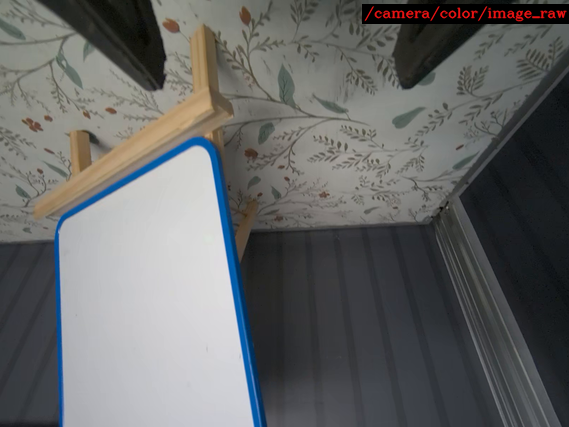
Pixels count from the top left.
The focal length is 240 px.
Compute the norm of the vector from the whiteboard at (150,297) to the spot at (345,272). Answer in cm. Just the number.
31.7

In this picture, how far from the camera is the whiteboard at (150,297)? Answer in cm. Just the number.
17.8

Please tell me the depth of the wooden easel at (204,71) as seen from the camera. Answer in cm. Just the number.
17.0

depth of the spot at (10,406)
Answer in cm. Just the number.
35.7

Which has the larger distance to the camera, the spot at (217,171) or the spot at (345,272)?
spot at (345,272)

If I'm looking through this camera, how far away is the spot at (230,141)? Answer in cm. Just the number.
27.1

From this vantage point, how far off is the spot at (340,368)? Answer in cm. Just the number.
35.0

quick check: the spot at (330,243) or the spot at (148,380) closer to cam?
spot at (148,380)

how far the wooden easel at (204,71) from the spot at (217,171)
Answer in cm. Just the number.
7.3

